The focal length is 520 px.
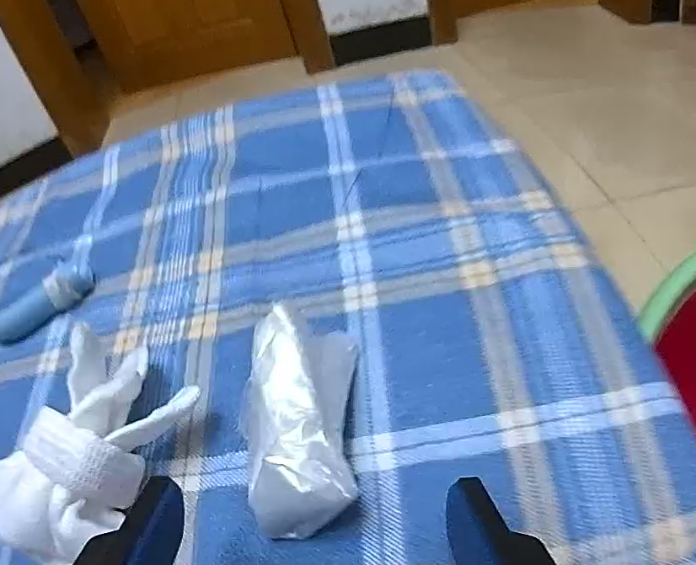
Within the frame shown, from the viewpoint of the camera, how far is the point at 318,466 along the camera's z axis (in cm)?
13.0

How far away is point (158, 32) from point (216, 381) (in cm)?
199.1

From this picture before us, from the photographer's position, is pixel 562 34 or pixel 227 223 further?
pixel 562 34

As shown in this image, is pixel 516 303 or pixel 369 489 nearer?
pixel 369 489

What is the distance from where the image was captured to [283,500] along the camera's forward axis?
127 mm

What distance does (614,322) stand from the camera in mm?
173

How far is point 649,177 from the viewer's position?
105.3 centimetres

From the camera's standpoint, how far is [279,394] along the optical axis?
0.476 feet

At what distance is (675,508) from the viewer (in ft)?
0.404

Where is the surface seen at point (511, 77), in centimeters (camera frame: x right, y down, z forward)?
(49.9, -63.9, 145.8)

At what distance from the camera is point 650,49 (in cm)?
152.1

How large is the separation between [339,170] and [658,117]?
135.9 cm

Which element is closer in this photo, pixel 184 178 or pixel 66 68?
pixel 184 178

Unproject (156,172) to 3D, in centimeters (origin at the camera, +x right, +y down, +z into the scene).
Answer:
(-11.6, -7.0, 30.1)

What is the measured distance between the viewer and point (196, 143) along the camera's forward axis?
12.19 inches

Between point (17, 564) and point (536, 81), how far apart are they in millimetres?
1616

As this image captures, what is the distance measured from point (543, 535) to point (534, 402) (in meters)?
0.045
